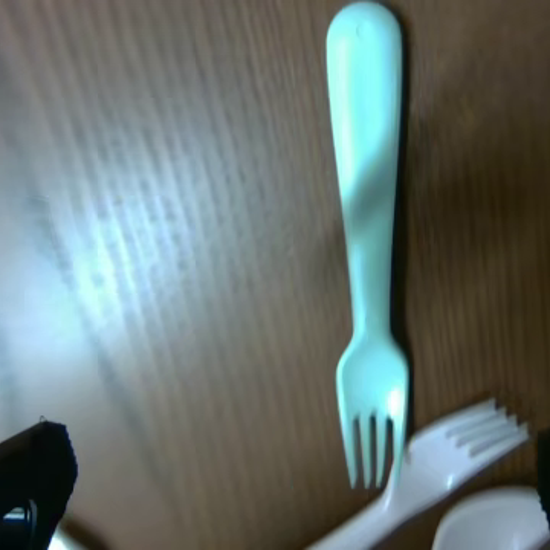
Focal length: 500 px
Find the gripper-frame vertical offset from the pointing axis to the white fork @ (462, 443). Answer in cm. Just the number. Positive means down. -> 6.8
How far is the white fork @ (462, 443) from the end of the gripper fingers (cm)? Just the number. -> 11.6
